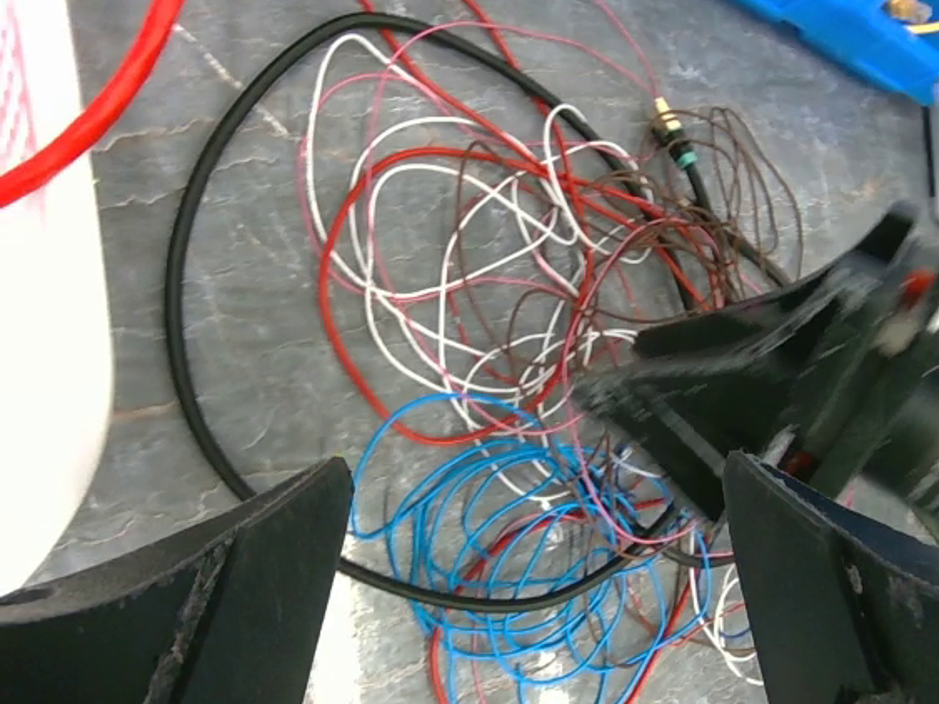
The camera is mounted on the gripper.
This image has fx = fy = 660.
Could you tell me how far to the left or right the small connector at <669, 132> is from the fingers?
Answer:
7.6cm right or so.
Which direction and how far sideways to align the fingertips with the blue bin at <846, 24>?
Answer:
20.8cm right.
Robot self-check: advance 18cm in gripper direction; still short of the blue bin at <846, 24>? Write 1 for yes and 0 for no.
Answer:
1
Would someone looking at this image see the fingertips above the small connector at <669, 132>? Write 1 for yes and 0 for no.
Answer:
0.
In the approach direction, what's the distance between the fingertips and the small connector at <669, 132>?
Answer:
Something like 27.7cm.
